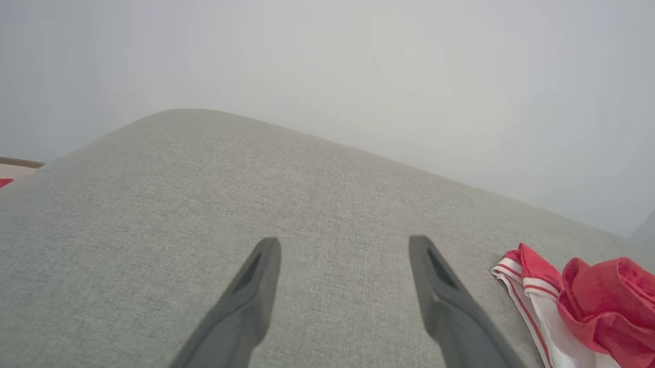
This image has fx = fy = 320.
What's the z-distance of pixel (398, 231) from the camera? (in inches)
12.2 in
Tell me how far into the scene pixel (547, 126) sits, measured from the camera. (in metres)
0.619 m
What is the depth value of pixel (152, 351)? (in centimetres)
18.1 cm
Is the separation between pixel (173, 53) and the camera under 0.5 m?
No
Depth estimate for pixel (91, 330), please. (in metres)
0.185 m
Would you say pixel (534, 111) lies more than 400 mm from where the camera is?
Yes
